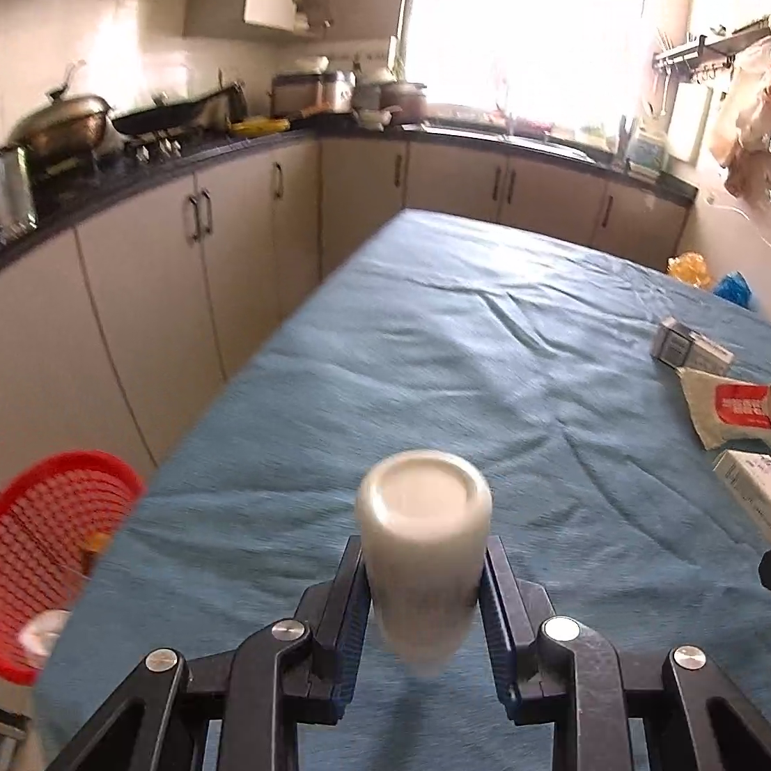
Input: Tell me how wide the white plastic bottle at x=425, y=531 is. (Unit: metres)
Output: 0.027m
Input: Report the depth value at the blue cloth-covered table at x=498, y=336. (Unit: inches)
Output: 13.6in
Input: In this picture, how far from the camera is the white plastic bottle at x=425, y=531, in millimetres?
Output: 84mm
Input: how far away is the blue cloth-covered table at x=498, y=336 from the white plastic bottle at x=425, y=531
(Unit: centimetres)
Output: 28.7cm
